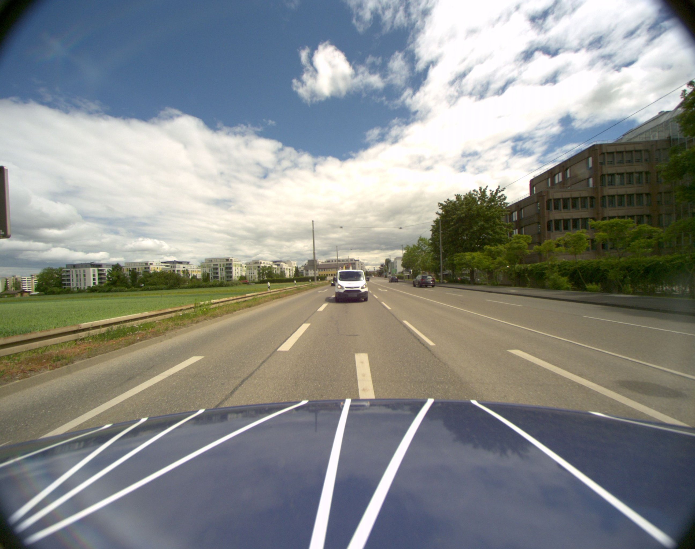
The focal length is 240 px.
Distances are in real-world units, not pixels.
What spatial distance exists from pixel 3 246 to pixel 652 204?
5754 centimetres

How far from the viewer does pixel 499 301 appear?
14479mm

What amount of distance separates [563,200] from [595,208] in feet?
14.8

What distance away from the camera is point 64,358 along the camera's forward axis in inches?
183

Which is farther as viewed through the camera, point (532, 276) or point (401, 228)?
point (401, 228)

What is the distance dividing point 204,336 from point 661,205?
55943mm

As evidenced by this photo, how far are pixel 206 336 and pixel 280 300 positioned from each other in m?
9.11

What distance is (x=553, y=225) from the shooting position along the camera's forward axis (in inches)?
1381

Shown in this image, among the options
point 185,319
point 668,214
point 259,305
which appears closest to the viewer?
point 185,319

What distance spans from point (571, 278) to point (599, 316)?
12.7m

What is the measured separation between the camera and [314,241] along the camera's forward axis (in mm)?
37831

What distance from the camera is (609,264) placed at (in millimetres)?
14173

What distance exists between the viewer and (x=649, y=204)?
112ft

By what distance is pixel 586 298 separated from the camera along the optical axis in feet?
44.2

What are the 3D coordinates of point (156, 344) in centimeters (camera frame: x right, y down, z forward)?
(-474, 165, 602)

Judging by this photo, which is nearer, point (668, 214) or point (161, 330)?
point (161, 330)

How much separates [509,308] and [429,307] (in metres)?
3.70

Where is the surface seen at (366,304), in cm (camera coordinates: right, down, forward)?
(102, 157, 1394)

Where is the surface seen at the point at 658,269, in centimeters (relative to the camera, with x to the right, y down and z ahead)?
(1714, -45, 1350)

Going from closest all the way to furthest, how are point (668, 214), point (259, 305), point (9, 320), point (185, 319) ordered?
point (185, 319) < point (259, 305) < point (9, 320) < point (668, 214)

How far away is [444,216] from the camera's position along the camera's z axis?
40633 mm

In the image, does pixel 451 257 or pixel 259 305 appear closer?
pixel 259 305

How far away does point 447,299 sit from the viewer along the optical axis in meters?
15.7
